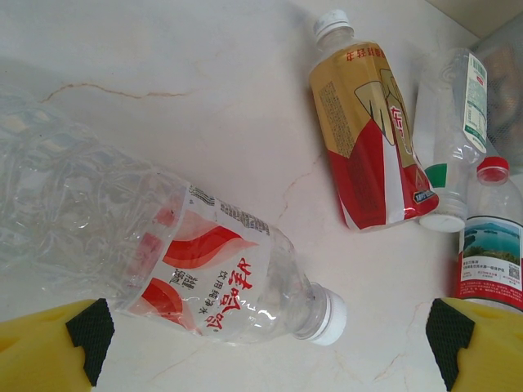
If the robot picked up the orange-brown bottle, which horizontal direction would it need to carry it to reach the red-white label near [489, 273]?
right
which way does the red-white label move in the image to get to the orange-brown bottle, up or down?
up
